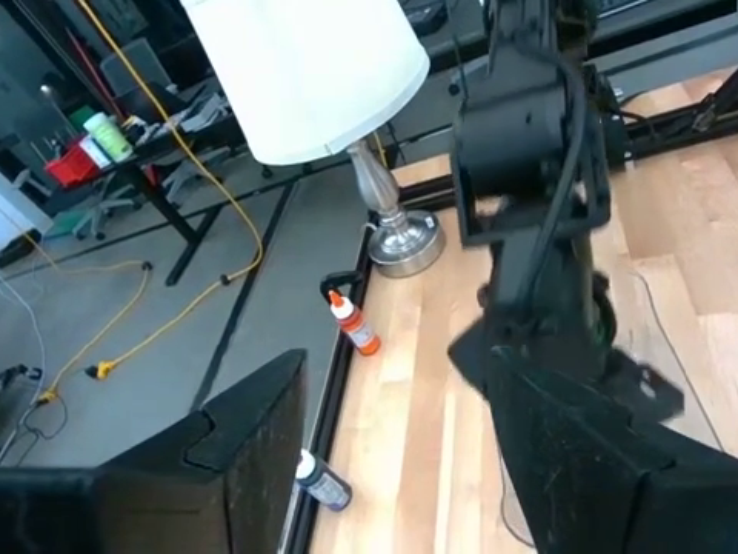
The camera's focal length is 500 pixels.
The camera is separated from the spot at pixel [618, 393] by 31.2cm.
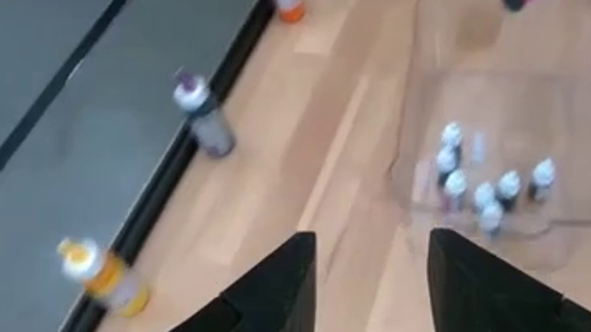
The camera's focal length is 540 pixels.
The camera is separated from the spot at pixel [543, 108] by 54.7cm.
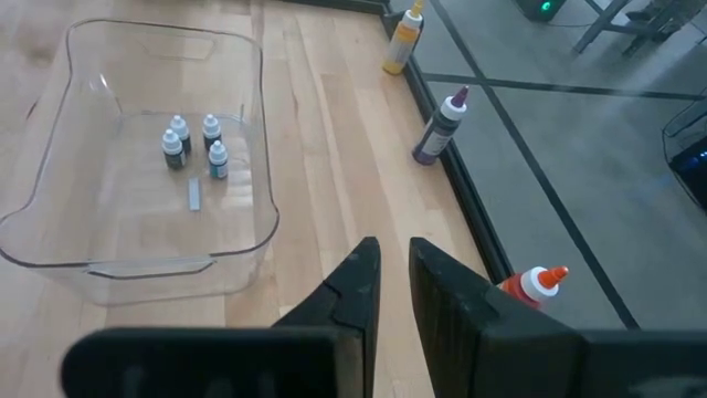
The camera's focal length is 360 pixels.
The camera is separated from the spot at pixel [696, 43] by 333.9cm.
